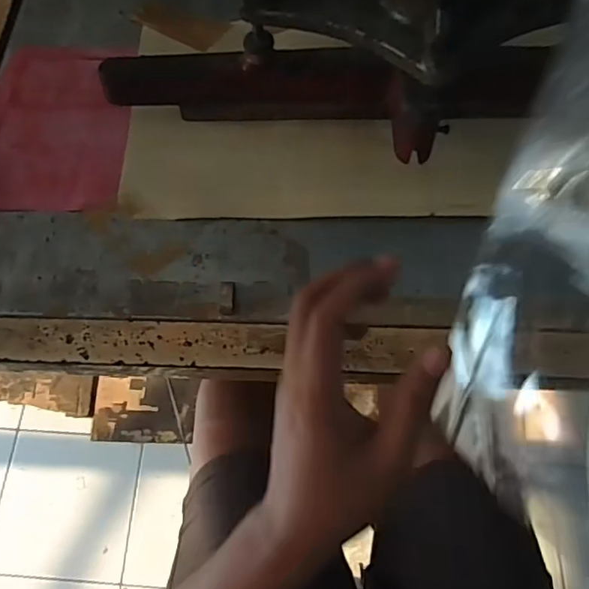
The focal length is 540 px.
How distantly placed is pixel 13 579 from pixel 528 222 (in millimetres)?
1297

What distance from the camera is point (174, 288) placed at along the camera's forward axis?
409 mm

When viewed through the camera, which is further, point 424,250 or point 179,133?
point 179,133

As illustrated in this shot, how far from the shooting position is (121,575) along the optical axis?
1.143 meters

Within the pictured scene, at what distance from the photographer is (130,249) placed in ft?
1.396

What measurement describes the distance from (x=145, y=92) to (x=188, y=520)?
0.466m

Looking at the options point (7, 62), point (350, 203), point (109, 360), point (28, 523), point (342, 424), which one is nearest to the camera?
point (342, 424)

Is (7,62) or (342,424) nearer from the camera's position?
(342,424)

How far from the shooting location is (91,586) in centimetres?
114.6

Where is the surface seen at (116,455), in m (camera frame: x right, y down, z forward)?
(-0.422, 0.375, 1.234)

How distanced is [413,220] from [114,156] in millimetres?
260

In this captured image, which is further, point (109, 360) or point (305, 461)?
point (109, 360)

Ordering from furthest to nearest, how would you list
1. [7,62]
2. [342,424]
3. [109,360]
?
1. [7,62]
2. [109,360]
3. [342,424]

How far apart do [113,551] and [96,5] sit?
1077mm

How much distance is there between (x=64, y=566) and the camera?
1.152m

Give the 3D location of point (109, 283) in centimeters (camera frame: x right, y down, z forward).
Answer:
(-14.6, -0.8, 41.3)

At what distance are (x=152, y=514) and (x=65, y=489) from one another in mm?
211

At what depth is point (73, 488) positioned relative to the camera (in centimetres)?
120.6

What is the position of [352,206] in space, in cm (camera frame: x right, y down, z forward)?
(4.4, -7.1, 44.6)

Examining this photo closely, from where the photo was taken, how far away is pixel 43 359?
1.278ft

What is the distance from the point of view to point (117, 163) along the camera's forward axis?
460mm

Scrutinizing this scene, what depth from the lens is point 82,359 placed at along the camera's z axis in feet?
1.281

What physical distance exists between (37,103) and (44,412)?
98.7 cm
